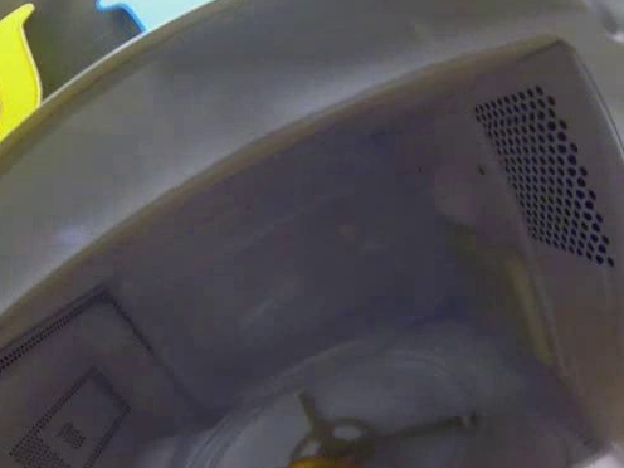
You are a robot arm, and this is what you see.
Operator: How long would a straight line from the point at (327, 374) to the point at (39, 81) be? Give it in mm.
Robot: 519 millimeters
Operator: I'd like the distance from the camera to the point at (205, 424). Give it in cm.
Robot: 26.7 centimeters
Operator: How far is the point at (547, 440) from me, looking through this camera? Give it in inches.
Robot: 5.2 inches
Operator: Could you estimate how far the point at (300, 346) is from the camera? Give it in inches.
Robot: 11.4 inches
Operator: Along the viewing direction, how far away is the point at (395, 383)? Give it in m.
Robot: 0.222 meters
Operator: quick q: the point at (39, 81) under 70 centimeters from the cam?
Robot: yes
